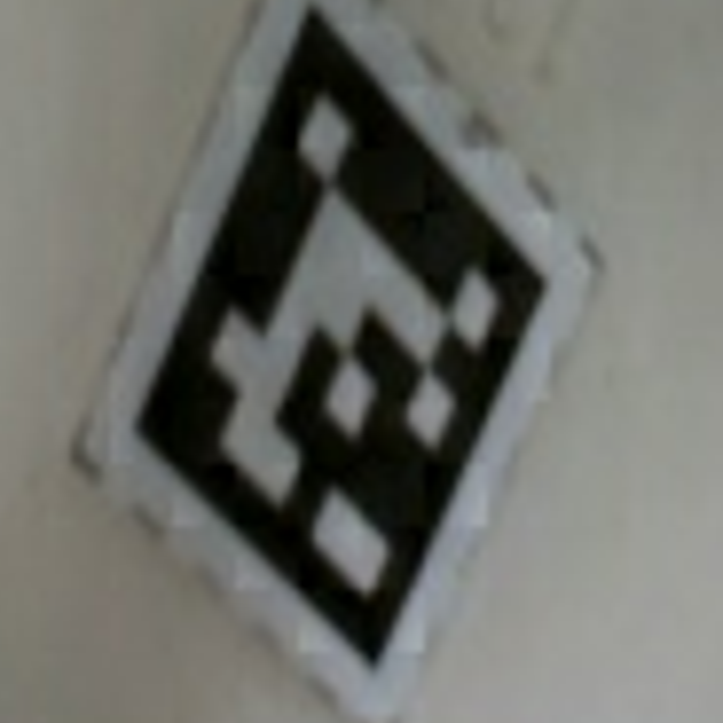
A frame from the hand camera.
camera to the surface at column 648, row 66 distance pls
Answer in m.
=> 0.082 m
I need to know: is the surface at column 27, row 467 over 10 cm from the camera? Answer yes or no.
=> No
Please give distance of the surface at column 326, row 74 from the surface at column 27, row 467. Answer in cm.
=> 2.3 cm
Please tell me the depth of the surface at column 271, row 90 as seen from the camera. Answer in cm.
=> 7.7 cm
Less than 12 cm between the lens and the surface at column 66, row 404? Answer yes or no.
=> Yes
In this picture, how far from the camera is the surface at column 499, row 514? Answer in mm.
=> 87 mm
